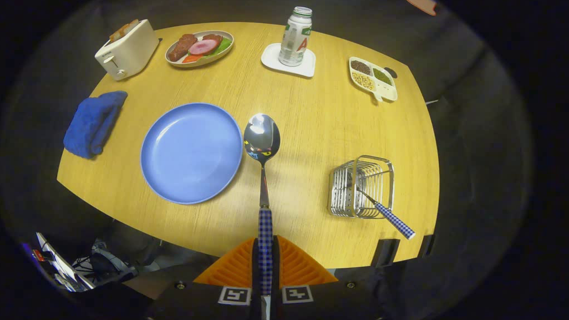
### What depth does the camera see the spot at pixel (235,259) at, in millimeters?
I'd say 95 mm.

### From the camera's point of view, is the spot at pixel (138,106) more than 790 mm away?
no

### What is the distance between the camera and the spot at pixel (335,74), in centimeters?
Depth: 42.4 cm.

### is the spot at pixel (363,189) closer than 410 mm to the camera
yes

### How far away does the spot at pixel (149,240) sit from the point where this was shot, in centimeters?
About 49.3 cm from the camera.

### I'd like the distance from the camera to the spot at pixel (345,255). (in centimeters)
Close to 29.2 cm.

